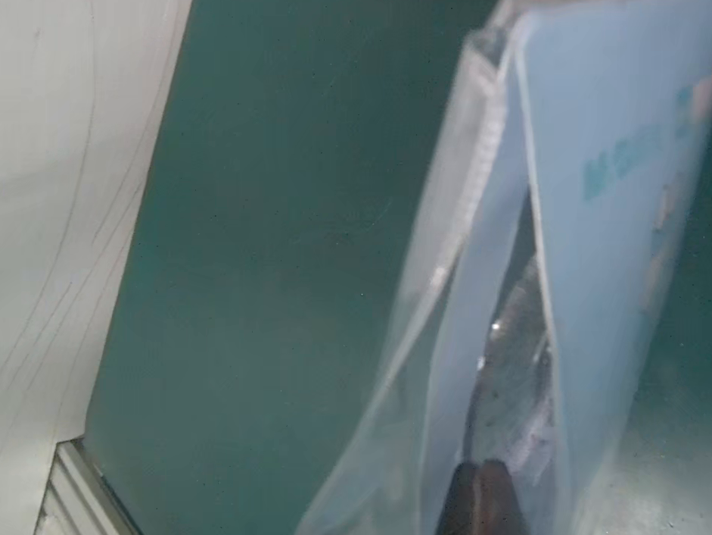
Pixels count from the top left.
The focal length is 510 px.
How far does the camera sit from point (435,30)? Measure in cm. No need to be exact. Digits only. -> 33
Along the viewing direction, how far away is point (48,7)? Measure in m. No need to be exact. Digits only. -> 0.51
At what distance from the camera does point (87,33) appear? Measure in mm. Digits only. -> 539
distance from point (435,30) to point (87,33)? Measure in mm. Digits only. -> 375
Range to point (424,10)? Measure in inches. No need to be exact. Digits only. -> 13
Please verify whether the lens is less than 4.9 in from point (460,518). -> Yes
